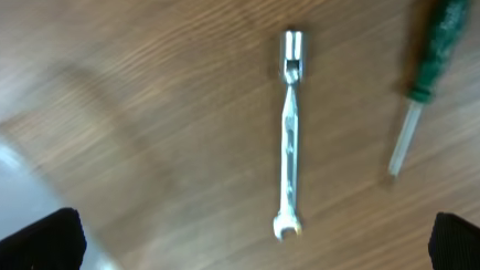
Operator: What translation, sideways and vertical only, points the jaws at the green-handled screwdriver at <449, 16>? Give it in m.
Robot: Adjust 0.113 metres to the right and 0.027 metres up.
Operator: The wrench at <292, 38>, left or right of the fingertips, and how much? Give it in m.
Robot: 0.022 metres to the right, approximately.
Operator: In its own camera frame, must the tool tip rise or drop to point straight at the wrench at <292, 38>?
Robot: Move the hand up.
Operator: How far is the green-handled screwdriver at <449, 16> from me, looking through this camera? Give it in m.
Robot: Maybe 0.209 metres.
